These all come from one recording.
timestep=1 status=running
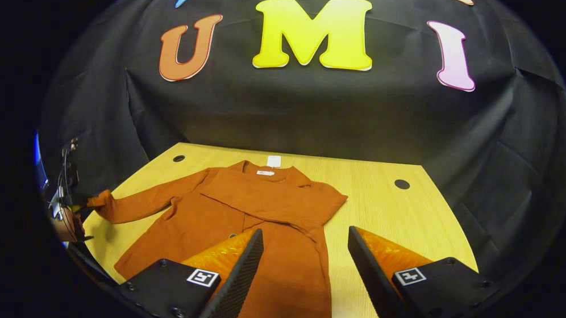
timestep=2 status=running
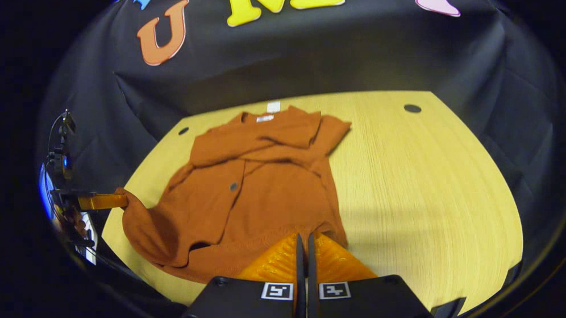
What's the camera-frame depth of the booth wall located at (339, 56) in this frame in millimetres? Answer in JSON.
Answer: {"answer_mm": 453}
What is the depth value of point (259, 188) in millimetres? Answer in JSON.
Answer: {"answer_mm": 346}
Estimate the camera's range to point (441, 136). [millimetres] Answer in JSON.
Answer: {"answer_mm": 315}
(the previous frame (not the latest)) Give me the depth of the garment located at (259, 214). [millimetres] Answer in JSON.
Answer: {"answer_mm": 406}
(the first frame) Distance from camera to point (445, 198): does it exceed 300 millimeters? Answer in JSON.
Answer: {"answer": true}
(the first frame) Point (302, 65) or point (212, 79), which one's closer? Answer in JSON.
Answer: {"answer": "point (302, 65)"}
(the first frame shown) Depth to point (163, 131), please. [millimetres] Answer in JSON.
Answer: {"answer_mm": 763}
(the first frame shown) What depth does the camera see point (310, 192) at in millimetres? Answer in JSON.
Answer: {"answer_mm": 465}
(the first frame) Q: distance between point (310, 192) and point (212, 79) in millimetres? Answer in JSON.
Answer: {"answer_mm": 542}
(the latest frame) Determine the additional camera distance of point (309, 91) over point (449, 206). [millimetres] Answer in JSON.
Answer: {"answer_mm": 410}
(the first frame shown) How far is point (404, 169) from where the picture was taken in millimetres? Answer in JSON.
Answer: {"answer_mm": 570}
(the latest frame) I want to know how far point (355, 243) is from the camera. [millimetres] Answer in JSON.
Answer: {"answer_mm": 219}
